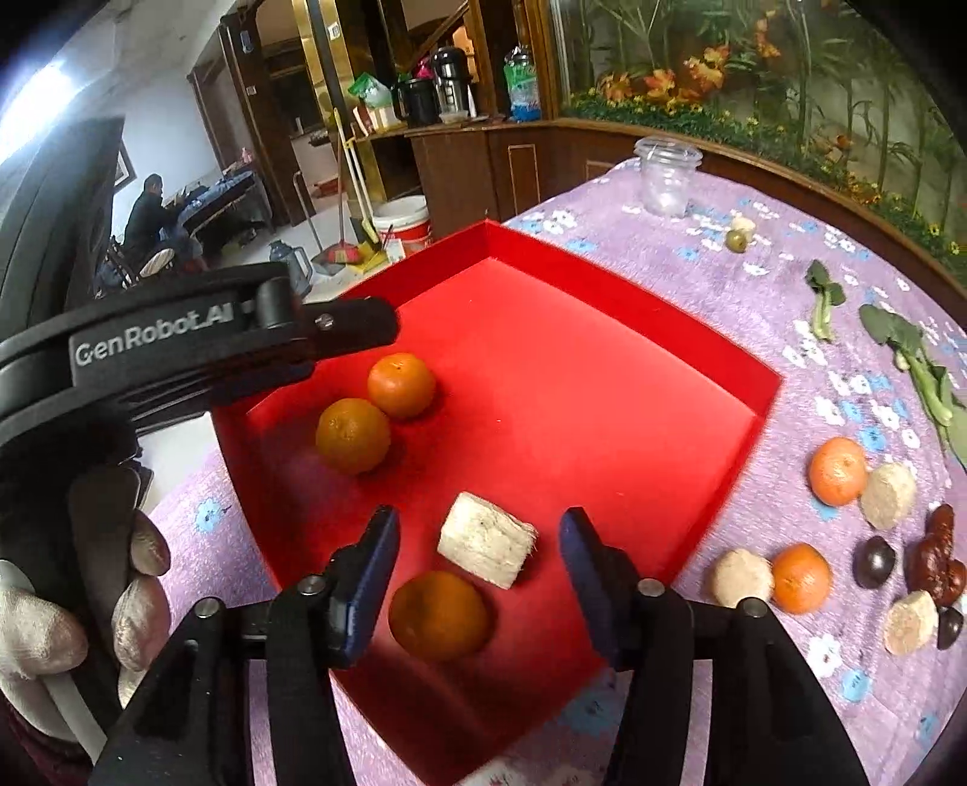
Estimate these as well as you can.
Picture a shutter sliding up over the image from the bottom. Which gets covered first: the pale chunk or the small green fruit at (x=736, y=240)?
1) the small green fruit
2) the pale chunk
2)

If the two vertical halves of the frame changed places, would the small green fruit at (x=736, y=240) be found to the right of the centre line?
1) yes
2) no
2)

To stack the small green fruit at (x=736, y=240) on top of the pale chunk, which way across the picture must the small green fruit at (x=736, y=240) be moved, left or right?
1) right
2) left
2)

